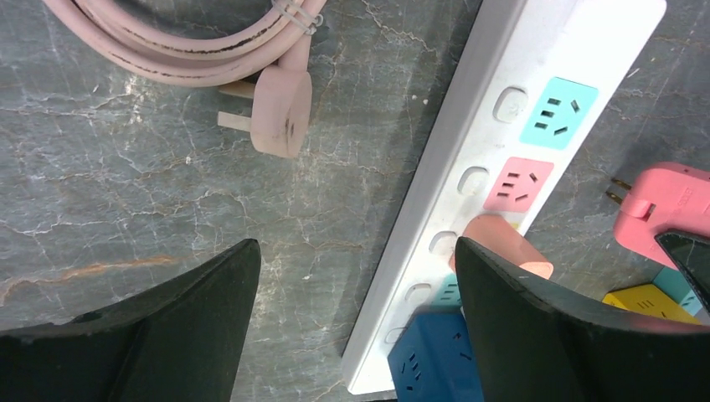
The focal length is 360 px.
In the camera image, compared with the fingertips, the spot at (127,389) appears lower.
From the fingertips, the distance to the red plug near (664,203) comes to 22.2 centimetres.
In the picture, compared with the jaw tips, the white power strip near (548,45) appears higher.
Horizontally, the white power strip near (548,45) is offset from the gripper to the right.
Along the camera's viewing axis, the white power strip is 15.6 centimetres out.
